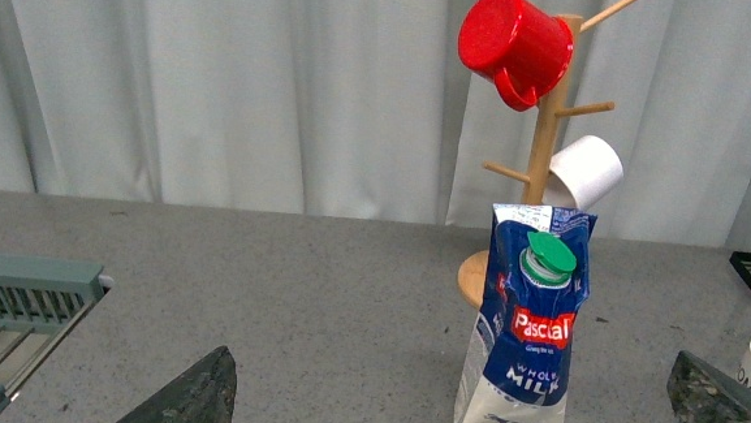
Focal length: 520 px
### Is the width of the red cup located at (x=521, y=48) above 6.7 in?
No

